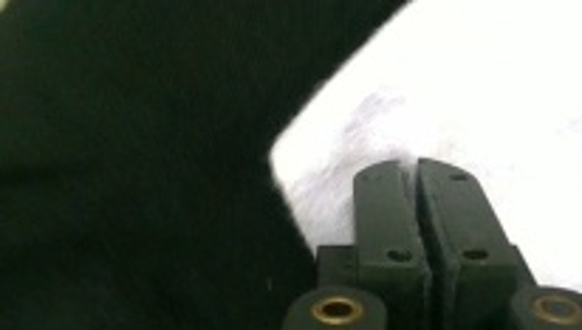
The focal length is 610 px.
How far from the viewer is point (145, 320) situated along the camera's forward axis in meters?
0.10

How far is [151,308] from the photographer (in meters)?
0.10

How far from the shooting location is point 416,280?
0.252ft

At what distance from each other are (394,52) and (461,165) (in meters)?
0.03

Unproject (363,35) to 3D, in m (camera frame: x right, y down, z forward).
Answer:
(0.013, -0.023, 0.108)

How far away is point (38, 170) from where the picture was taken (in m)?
0.10

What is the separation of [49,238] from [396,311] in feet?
0.19

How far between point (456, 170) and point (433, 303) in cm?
3.0

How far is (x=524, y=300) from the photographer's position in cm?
7.1

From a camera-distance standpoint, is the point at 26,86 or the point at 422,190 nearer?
the point at 422,190

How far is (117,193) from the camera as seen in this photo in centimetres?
10.3

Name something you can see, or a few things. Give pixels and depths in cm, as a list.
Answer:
- pale cloth [552,80]: 11.5 cm
- black cloth [139,122]: 12.3 cm

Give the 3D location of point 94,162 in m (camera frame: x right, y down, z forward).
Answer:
(-0.033, 0.000, 0.105)

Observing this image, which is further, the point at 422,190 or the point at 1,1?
the point at 1,1

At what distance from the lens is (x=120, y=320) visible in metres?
0.10

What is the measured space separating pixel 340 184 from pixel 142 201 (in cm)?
3.4

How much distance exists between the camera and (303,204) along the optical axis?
0.11 meters
